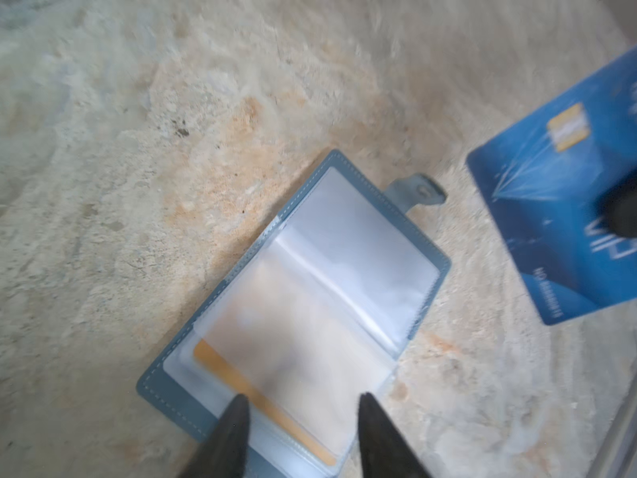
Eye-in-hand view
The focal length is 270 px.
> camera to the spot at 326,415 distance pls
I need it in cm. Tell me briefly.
Maybe 13.1 cm.
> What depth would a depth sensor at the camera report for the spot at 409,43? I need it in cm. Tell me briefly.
Roughly 24.1 cm from the viewpoint.
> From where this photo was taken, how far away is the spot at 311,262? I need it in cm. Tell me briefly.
Roughly 14.8 cm.
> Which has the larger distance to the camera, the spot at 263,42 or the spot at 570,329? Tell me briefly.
I'd go with the spot at 570,329.
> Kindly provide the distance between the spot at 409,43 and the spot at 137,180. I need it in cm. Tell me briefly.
I get 23.7 cm.
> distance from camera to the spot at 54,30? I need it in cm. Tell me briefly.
That's 13.8 cm.
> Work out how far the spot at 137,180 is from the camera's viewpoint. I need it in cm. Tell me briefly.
13.4 cm.
